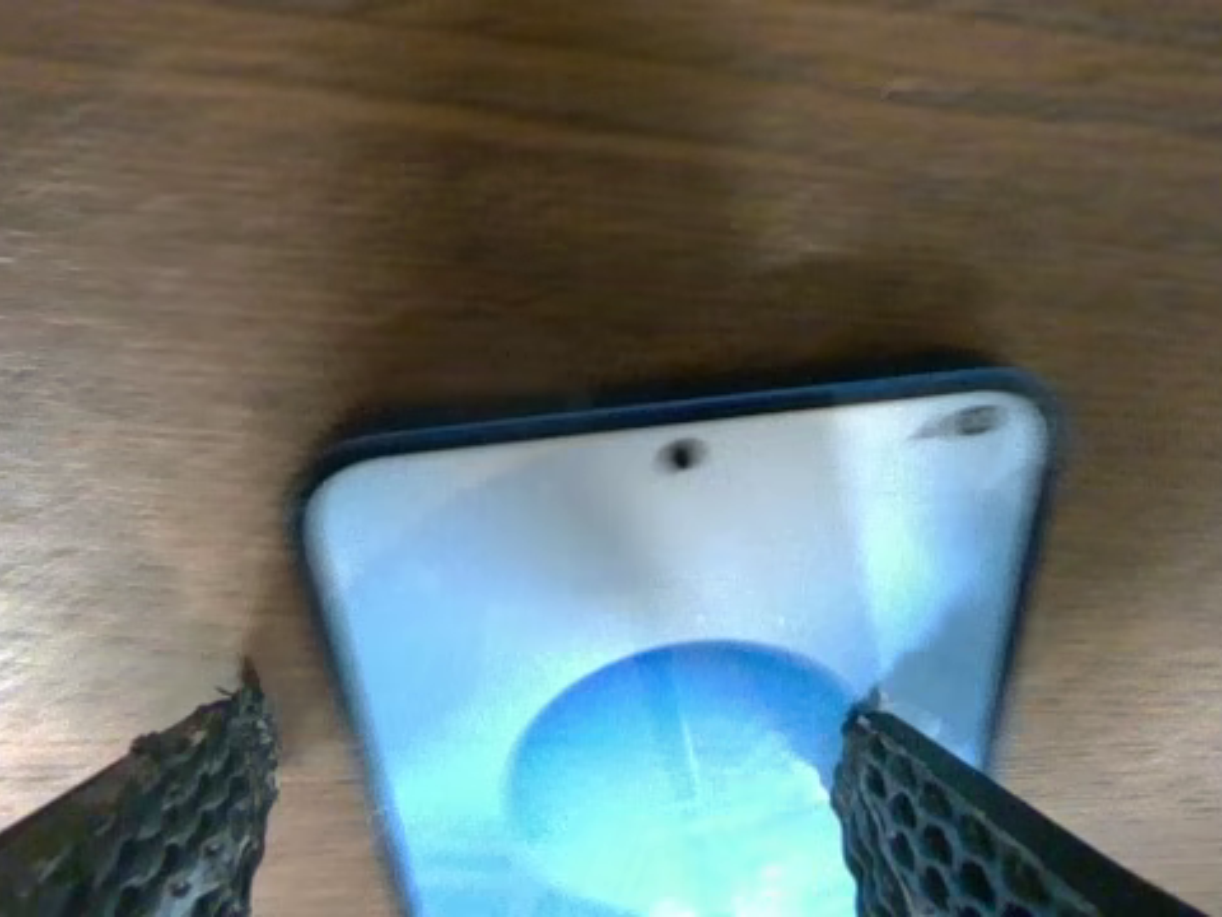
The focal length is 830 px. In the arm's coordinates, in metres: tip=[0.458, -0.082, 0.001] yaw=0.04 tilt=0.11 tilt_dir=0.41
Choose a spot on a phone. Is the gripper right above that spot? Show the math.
Phone: pixel (627, 582)
Where the gripper would land: (557, 717)
Error right in the picture ≈ 0.008 m
Error up in the picture ≈ 0.020 m
Picture right, in the arm's axes = (cos(yaw), sin(yaw)) = (cos(0.04), sin(0.04)) = (0.999, 0.040)
Picture up, in the arm's axes = (-sin(yaw), cos(yaw)) = (-0.040, 0.999)
Move = error right × picture right + error up × picture up = 0.008 × (0.999, 0.040) + 0.020 × (-0.040, 0.999) = (0.007, 0.020) m
Target = tip + move = (0.458, -0.082) + (0.007, 0.020) = (0.465, -0.062) m
Length of the move = √(0.007² + 0.020²) = 0.021 m
Lined up (within 0.02 m)? 0.021 ≥ 0.02, so no
